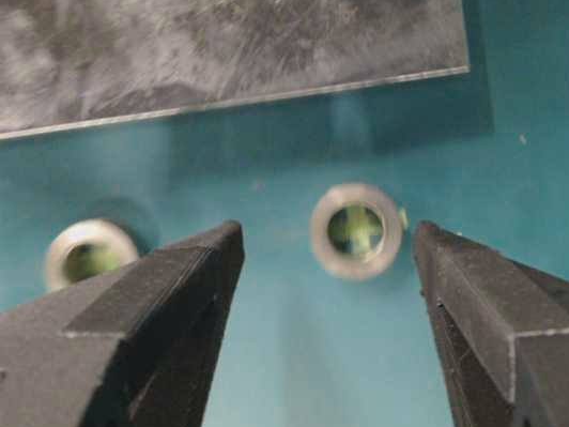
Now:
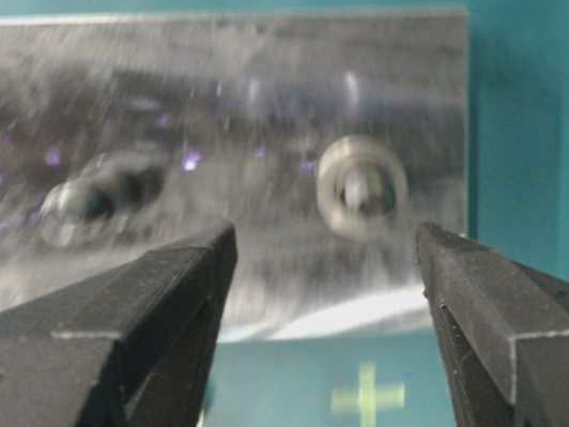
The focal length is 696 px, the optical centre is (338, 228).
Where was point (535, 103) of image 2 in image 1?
out of view
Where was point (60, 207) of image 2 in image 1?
out of view
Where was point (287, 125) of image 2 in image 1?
out of view
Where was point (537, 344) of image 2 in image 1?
on the gripper
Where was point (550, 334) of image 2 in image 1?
on the gripper
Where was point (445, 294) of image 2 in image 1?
on the gripper
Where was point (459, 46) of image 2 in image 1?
out of view
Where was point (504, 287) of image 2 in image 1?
on the gripper
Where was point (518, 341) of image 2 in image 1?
on the gripper
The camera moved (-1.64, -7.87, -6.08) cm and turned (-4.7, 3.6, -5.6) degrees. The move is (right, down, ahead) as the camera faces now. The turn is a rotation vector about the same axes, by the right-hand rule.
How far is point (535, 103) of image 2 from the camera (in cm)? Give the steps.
Match in image 1: out of view, so can't triangulate
Estimated depth ≈ 23.6 cm
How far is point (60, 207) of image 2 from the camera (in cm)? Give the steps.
Match in image 1: out of view, so can't triangulate
Estimated depth ≈ 15.5 cm
